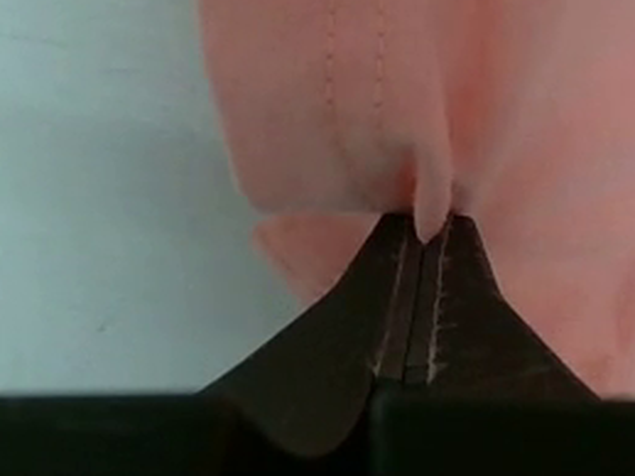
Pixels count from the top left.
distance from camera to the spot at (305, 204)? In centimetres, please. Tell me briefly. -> Relative to the camera, the spot at (305, 204) sits at a depth of 17.8 centimetres.
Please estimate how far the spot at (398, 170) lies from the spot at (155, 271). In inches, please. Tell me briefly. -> The distance of the spot at (398, 170) from the spot at (155, 271) is about 2.0 inches.
